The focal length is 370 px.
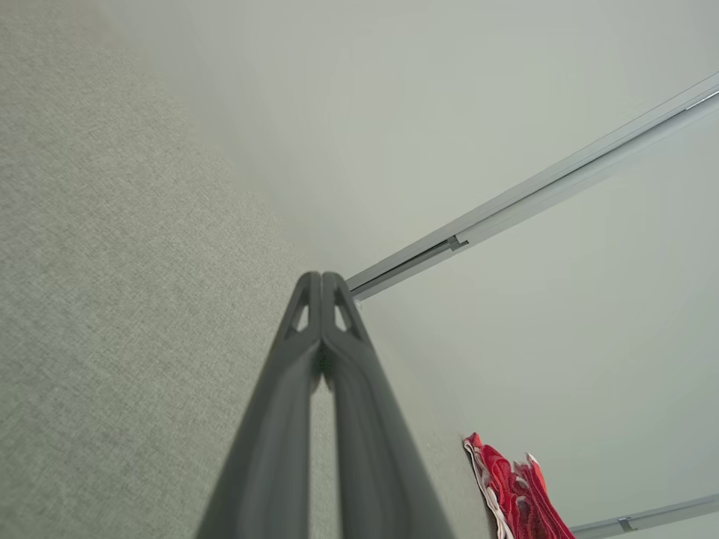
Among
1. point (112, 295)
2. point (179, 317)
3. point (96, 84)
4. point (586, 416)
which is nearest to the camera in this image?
point (112, 295)

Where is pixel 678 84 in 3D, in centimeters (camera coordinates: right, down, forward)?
(49.5, -28.6, 57.6)

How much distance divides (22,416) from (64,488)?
0.033m

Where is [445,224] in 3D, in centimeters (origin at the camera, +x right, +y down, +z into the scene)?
(16.3, -8.7, 71.8)

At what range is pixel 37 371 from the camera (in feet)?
0.469

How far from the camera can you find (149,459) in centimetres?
16.6

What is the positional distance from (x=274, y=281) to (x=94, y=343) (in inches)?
6.55

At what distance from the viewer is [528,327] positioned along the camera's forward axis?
818 mm

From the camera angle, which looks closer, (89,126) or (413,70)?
(89,126)

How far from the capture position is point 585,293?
765mm

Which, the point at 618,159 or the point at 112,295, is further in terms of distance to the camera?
the point at 618,159

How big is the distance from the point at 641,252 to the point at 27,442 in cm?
88.0

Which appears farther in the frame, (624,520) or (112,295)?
(624,520)

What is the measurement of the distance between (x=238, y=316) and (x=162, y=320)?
61mm

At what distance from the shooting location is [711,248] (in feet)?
2.274

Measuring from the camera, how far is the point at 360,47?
1.911 feet

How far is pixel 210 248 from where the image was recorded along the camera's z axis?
0.271 meters

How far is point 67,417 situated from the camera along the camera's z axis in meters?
0.145

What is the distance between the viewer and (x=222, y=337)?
0.781 ft

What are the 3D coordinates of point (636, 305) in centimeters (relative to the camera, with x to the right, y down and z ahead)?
(55.3, 7.1, 76.6)

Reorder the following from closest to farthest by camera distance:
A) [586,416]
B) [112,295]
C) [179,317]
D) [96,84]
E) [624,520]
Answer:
[112,295], [179,317], [96,84], [586,416], [624,520]

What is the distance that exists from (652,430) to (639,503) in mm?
314

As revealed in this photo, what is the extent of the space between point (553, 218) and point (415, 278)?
0.280 meters
